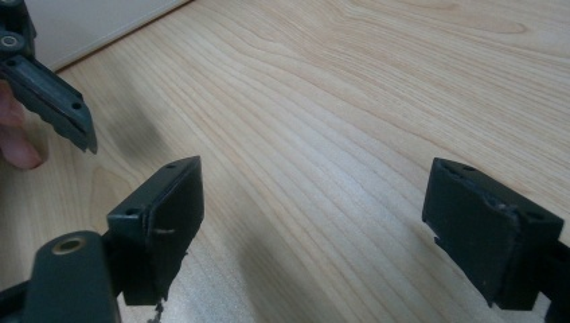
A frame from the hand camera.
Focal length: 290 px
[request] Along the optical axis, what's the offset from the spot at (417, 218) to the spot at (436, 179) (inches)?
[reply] -1.0 inches
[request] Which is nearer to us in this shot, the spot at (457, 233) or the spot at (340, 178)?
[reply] the spot at (457, 233)
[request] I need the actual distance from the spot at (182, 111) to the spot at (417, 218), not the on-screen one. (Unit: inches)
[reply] 5.3 inches
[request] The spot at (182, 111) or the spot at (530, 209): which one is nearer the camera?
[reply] the spot at (530, 209)
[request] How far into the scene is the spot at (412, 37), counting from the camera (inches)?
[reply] 6.8 inches
